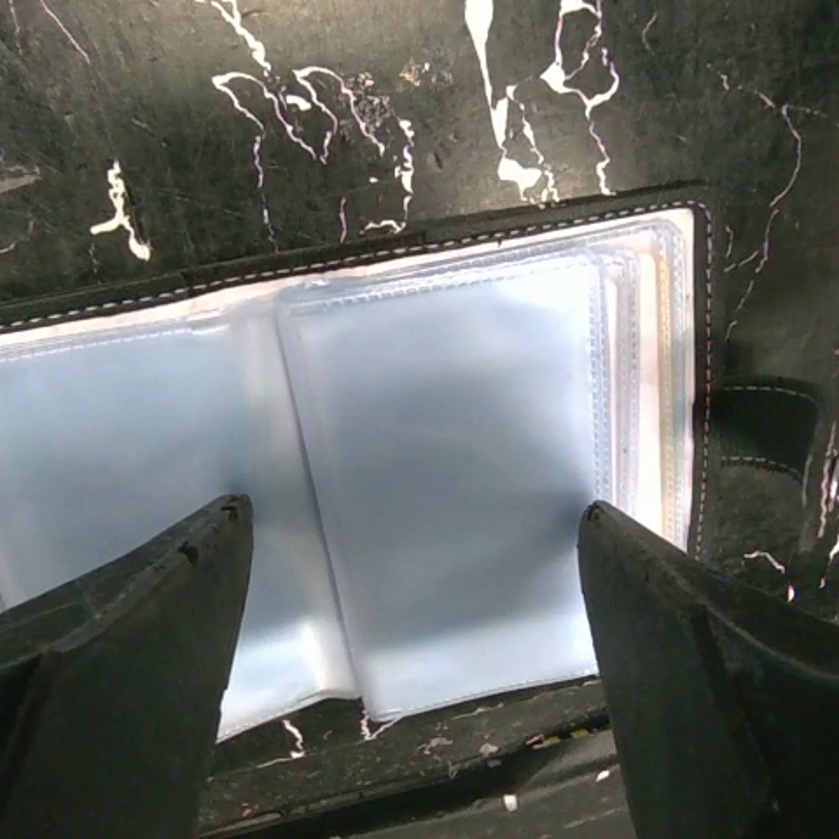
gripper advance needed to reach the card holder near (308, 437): 0.005 metres
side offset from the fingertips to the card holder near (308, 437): 0.019 metres left
